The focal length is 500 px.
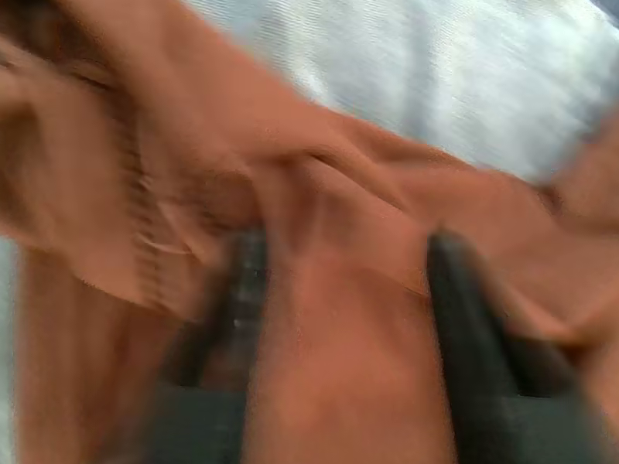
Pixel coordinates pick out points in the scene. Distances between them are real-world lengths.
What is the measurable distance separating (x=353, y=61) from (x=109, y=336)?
156 mm

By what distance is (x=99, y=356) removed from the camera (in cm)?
16.4

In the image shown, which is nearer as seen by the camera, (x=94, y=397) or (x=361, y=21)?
(x=94, y=397)

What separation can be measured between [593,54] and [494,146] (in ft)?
0.283

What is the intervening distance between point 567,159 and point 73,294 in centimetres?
24.9

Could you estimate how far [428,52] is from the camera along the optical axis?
244mm

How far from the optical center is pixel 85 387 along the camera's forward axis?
16.2 cm

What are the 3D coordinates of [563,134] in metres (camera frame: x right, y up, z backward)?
(0.136, 0.052, -0.272)

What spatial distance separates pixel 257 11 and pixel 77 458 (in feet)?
0.594

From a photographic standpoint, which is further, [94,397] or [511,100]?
[511,100]

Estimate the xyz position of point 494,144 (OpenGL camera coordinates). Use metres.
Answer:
(0.093, 0.044, -0.256)

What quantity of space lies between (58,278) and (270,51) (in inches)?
4.84

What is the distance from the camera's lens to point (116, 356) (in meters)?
0.165

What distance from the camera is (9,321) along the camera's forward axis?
0.164m

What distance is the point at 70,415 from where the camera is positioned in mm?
159

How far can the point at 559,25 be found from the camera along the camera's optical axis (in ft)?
0.894

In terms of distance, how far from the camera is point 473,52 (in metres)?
0.253

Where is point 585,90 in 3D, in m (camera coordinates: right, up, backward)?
(0.150, 0.077, -0.278)

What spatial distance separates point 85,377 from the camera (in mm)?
162

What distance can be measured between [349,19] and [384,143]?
2.48 inches
